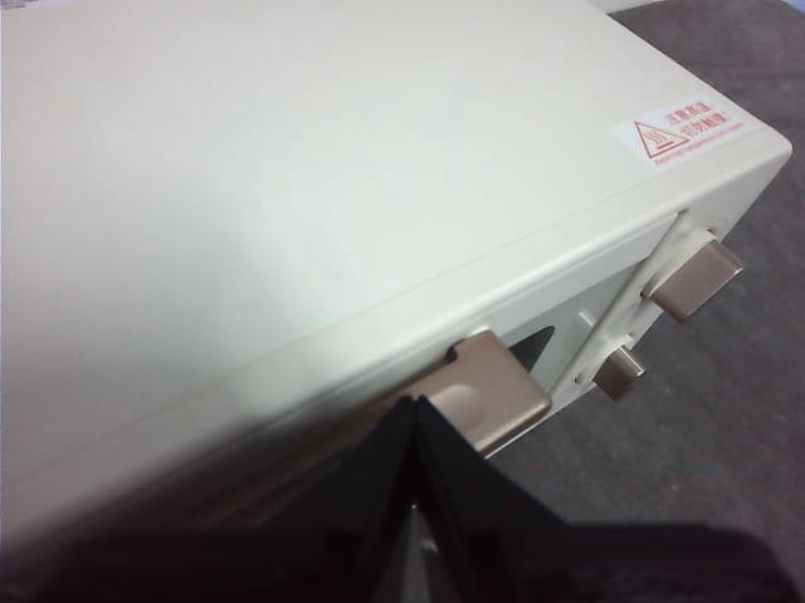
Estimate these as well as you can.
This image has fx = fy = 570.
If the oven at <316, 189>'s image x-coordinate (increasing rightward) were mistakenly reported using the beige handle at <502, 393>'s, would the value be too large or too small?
Too large.
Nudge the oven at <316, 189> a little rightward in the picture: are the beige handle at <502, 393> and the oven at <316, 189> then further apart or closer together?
Closer together.
